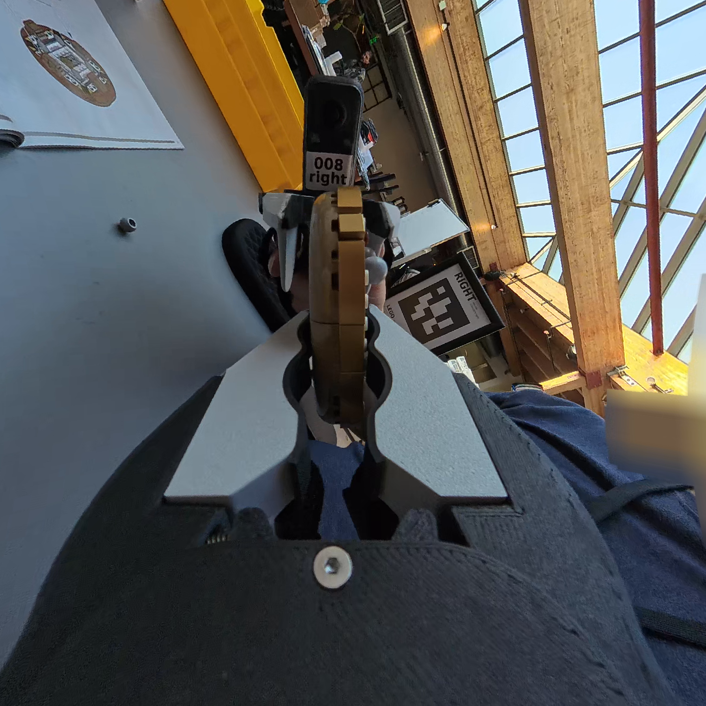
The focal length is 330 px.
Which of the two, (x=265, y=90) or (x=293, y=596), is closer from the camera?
(x=293, y=596)

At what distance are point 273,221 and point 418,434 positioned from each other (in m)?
0.129

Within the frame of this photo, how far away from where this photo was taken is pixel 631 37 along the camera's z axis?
4155 mm

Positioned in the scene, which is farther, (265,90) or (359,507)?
(265,90)

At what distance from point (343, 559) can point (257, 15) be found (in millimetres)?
818

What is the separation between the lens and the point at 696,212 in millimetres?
4871

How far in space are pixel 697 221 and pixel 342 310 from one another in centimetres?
714.4

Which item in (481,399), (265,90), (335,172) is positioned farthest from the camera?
(265,90)

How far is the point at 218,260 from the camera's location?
1.067ft

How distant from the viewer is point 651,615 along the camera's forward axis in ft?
0.725

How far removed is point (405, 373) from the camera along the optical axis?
0.096m

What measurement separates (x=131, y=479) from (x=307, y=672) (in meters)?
0.049

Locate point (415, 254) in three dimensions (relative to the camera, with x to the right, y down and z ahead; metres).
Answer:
(0.569, -0.905, 2.946)

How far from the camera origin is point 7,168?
16.1 centimetres

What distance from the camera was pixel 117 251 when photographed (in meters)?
0.211

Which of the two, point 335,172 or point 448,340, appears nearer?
point 335,172

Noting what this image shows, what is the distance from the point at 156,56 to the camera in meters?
0.344

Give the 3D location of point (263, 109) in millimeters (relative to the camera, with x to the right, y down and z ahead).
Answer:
(-132, -360, 463)

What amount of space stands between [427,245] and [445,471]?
311.5cm

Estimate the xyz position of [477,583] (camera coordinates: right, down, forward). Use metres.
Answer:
(0.018, 0.034, 0.050)

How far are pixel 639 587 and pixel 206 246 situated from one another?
43.8 cm

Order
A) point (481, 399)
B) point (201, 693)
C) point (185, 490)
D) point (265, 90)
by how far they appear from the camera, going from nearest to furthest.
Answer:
point (201, 693) < point (185, 490) < point (481, 399) < point (265, 90)

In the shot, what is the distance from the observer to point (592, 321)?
4.947 metres
